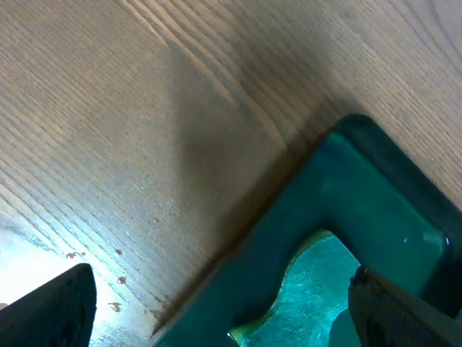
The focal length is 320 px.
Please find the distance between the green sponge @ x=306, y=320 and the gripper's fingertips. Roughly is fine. 7 inches
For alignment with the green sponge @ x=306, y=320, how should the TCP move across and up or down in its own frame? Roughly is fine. right 3 inches, down 6 inches
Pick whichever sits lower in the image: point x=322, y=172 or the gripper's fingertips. the gripper's fingertips
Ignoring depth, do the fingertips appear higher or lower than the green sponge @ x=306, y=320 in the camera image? higher
